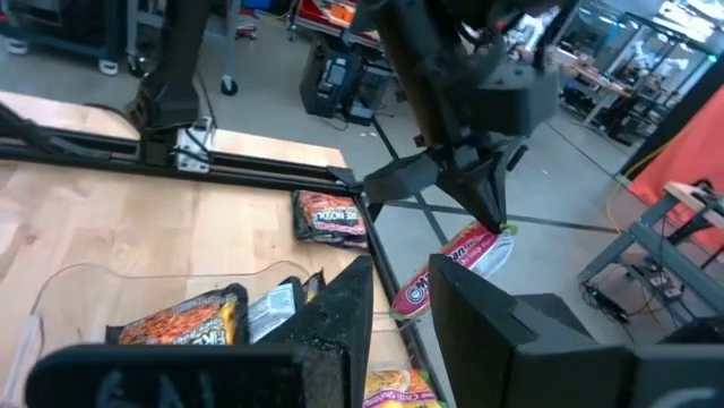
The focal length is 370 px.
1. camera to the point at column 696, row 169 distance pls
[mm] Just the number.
3618
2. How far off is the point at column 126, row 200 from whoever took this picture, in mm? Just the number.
557
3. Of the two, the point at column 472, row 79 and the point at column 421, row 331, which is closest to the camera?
point at column 472, row 79
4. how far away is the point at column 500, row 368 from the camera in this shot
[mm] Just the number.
62
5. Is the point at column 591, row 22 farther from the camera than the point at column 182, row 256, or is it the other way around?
point at column 591, row 22
